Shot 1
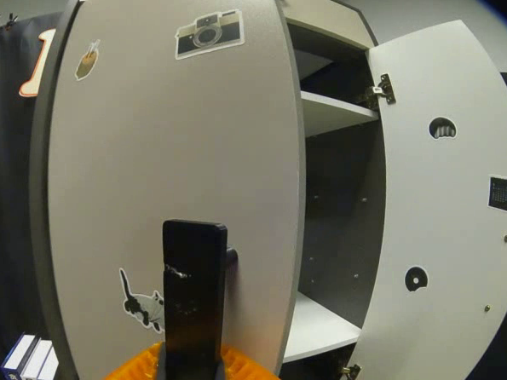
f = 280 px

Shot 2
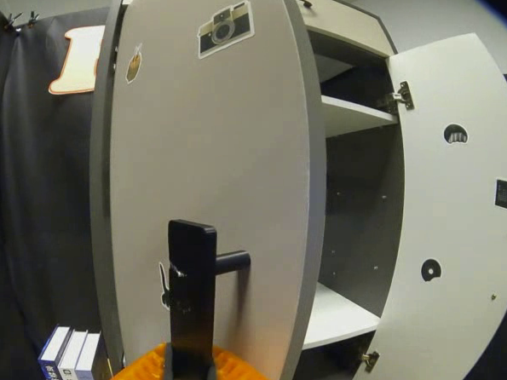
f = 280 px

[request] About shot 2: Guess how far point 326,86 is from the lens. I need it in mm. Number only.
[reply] 664
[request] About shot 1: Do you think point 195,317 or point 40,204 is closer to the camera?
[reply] point 195,317
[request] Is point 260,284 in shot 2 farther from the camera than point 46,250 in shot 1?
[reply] no
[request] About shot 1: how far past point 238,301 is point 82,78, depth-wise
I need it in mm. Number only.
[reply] 67
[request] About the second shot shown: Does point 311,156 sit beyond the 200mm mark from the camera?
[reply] no
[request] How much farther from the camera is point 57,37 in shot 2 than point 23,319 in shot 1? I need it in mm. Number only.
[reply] 80
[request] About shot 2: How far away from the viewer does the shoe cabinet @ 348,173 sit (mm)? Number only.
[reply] 607
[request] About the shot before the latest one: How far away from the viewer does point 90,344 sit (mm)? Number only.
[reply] 183
